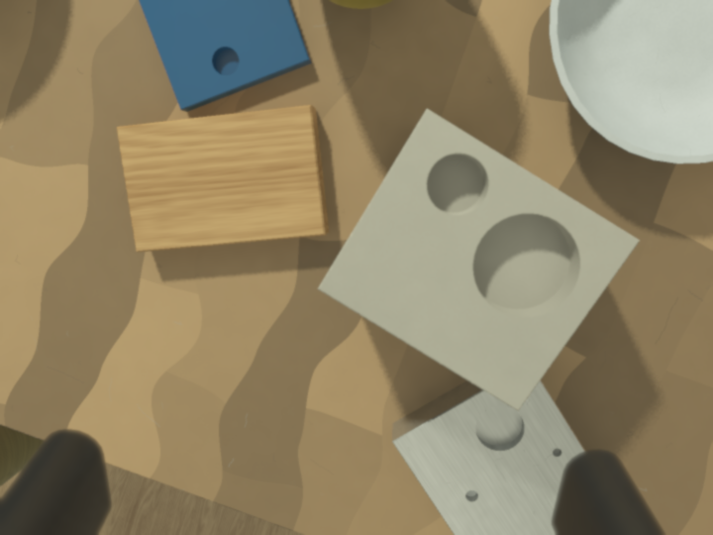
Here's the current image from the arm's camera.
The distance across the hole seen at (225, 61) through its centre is 0.013 m.
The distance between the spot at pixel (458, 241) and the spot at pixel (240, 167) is 0.117 m.
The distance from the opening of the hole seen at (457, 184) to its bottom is 0.013 m.
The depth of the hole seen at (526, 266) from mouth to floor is 0.013 m.
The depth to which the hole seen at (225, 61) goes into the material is 0.006 m.
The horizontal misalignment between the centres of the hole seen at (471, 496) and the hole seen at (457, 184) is 0.154 m.
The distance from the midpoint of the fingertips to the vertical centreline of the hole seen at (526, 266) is 0.060 m.
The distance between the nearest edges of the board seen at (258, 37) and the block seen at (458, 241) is 0.060 m.
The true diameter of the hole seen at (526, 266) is 0.039 m.
